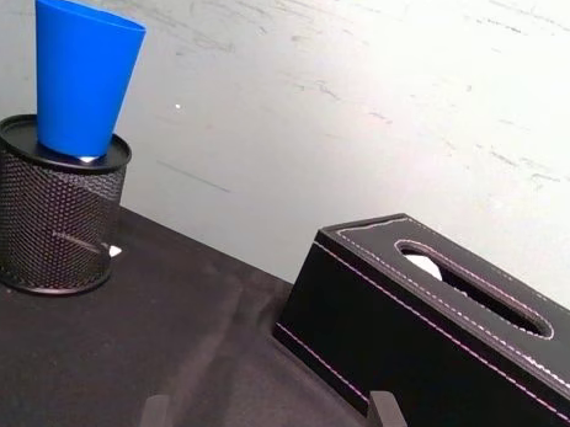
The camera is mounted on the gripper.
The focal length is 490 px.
Prompt: the blue cup how wide
(a) 31 millimetres
(b) 50 millimetres
(c) 19 millimetres
(d) 81 millimetres
Response: (b)

Prompt: From the camera, how far is the blue cup?
(a) 454 millimetres
(b) 260 millimetres
(c) 149 millimetres
Response: (b)

Prompt: Guess the length of the blue cup.
(a) 26 millimetres
(b) 93 millimetres
(c) 49 millimetres
Response: (b)

